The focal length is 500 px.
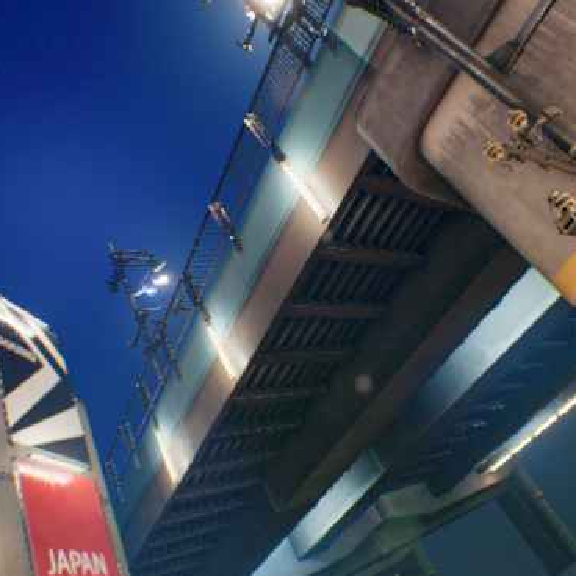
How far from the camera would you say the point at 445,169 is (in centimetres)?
678

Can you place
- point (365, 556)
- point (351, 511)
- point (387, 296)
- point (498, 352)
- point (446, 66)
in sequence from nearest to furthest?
point (446, 66), point (387, 296), point (498, 352), point (351, 511), point (365, 556)

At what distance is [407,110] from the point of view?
7.11m

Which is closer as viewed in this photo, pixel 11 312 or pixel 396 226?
pixel 396 226

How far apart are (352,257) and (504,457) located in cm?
3052

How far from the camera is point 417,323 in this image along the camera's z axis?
40.5ft

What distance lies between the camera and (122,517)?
19.5m

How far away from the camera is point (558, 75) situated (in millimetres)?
5419

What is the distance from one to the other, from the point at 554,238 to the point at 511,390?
2492cm

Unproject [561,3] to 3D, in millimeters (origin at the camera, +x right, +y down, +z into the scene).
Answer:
(3099, -3198, 5392)

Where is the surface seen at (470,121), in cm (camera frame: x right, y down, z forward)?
(241, -218, 636)

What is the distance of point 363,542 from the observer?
2923 centimetres

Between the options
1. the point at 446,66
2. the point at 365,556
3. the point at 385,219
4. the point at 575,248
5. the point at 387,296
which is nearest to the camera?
the point at 575,248

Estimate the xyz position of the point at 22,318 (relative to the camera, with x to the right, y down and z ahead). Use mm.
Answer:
(-6893, 828, 14150)

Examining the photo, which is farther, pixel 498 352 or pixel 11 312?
pixel 498 352

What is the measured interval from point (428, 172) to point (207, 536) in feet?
61.1

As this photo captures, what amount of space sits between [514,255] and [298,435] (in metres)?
9.11

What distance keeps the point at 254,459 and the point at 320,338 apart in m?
5.70

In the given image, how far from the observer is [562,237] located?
5379 millimetres

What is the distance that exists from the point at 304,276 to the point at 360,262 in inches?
54.0

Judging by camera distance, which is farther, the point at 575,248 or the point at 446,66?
the point at 446,66

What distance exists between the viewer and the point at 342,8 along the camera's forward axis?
30.8 ft

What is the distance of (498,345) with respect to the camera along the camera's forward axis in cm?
1624
